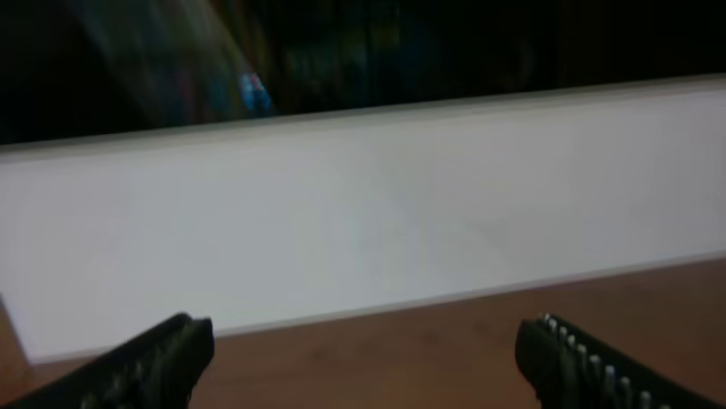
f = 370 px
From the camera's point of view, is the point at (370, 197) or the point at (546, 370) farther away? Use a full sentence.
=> For the point at (546, 370) versus the point at (370, 197), the deeper object is the point at (370, 197).
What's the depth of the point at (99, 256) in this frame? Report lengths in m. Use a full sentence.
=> The range from the camera to the point at (99, 256) is 0.613 m.
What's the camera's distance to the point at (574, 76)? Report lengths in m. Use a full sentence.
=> The point at (574, 76) appears at a camera distance of 0.667 m.
